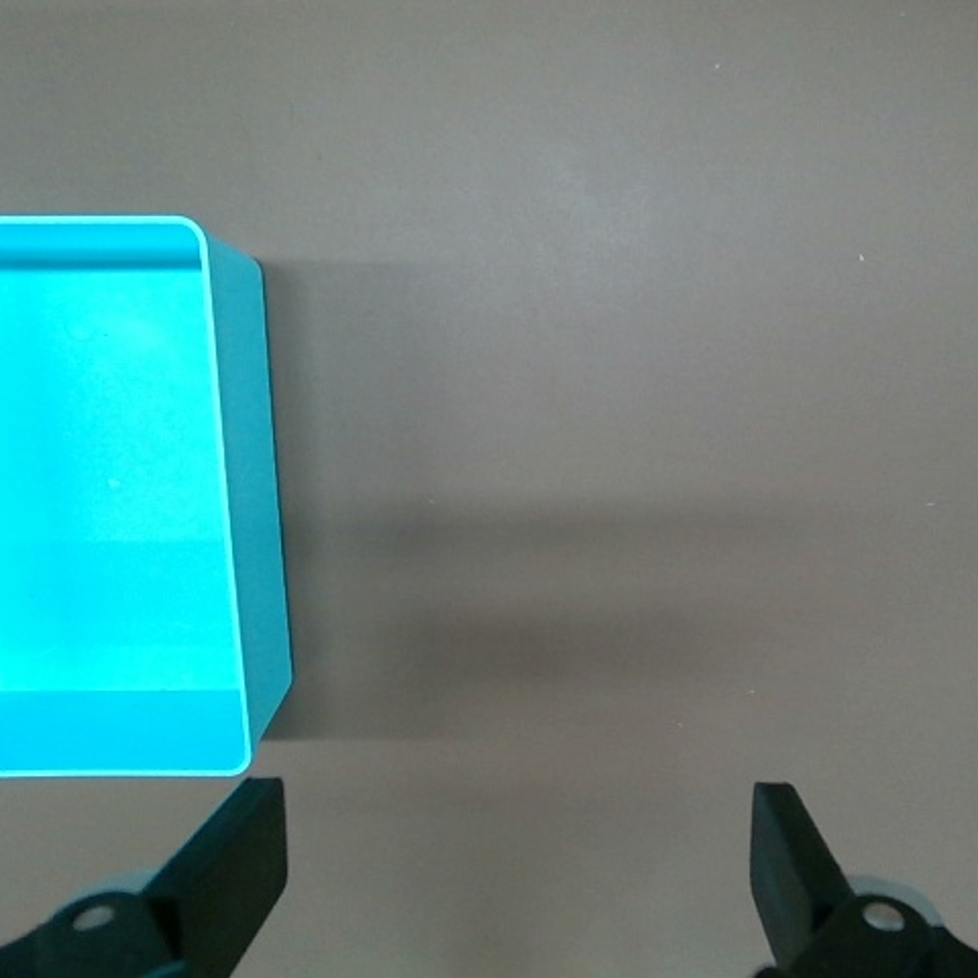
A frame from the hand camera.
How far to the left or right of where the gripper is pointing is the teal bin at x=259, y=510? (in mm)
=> left: 189 millimeters
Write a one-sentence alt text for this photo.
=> An empty bright blue plastic container sits at the left edge of a plain surface, seen from above a robot gripper.
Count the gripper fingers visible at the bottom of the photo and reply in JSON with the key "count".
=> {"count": 2}
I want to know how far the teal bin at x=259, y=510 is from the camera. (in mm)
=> 499 millimeters
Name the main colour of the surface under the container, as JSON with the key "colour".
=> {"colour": "grey"}
